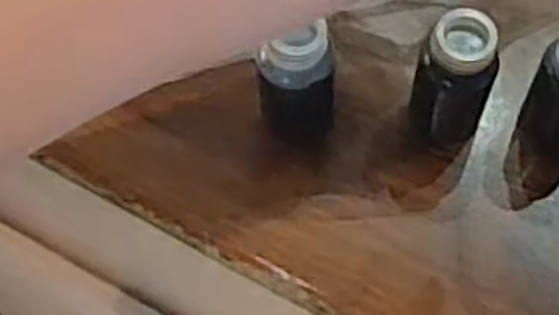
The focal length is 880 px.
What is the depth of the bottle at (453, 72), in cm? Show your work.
Edge pixels: (473, 8), (433, 151)
Actual size ≈ 5.5 cm
Size in the image = sqrt((473 - 433)^2 + (151 - 8)^2) = 148 px
Depth = focal length * actual size / size in the image = 880 * 5.5 / 148 = 32.7 cm
